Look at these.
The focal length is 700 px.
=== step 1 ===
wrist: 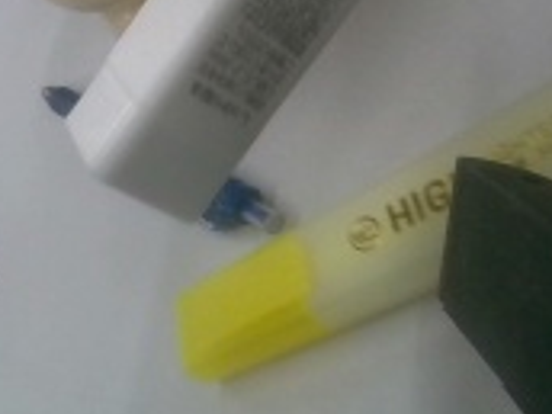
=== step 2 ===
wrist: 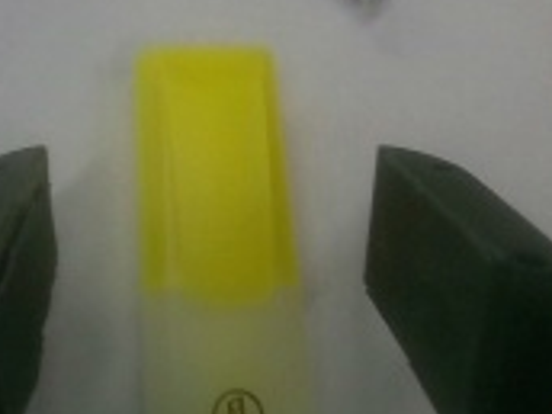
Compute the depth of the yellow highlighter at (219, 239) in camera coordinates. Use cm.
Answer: 10.6cm
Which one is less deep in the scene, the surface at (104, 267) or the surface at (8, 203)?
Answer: The surface at (8, 203)
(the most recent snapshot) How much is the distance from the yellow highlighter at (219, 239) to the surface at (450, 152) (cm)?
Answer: 5.1cm
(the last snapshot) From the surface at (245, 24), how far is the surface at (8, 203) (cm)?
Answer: 6.8cm
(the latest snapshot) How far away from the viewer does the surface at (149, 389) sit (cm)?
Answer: 10.1cm
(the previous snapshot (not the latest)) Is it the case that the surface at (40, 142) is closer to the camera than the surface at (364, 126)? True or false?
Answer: False
